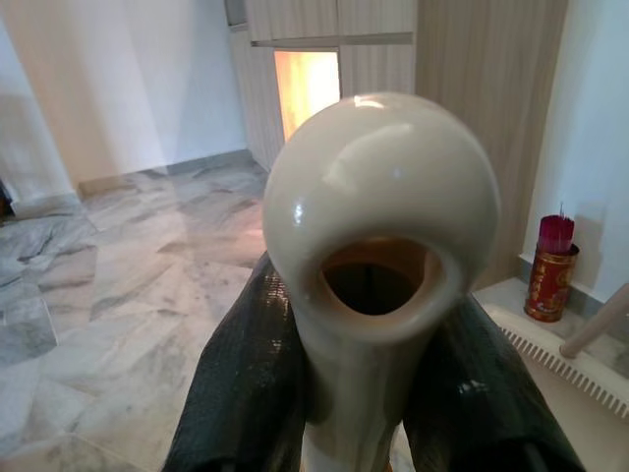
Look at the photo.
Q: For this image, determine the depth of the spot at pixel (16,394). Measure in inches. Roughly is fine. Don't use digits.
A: forty-two inches
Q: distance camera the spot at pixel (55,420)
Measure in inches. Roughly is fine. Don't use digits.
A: thirty-nine inches
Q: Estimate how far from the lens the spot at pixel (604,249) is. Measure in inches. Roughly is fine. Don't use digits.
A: forty-one inches
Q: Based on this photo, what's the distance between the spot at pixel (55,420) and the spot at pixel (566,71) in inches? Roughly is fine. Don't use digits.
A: sixty-one inches
